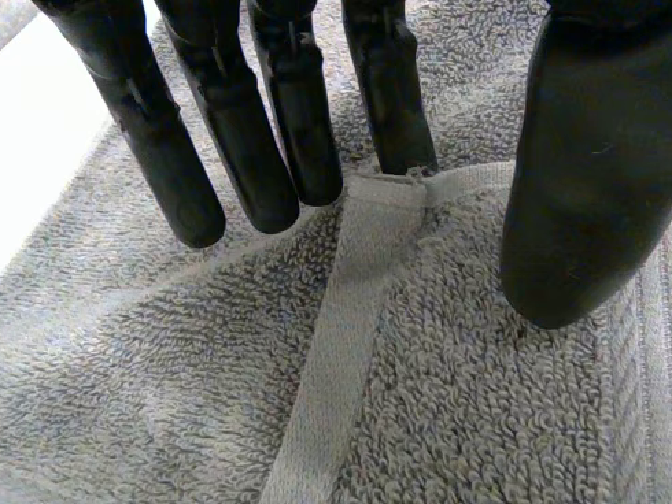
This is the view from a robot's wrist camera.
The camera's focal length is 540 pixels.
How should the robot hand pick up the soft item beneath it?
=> Pinch a fold gently
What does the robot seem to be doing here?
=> Handling or folding a towel
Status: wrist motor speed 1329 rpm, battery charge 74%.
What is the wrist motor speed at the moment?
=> The wrist motor speed is 1329 rpm.
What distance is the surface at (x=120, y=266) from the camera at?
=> 19cm
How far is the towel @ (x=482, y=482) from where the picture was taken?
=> 8cm
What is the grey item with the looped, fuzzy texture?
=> It looks like a grey terry cloth towel.
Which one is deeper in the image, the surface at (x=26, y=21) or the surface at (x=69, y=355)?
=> the surface at (x=26, y=21)
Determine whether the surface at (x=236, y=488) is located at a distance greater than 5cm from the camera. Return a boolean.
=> true
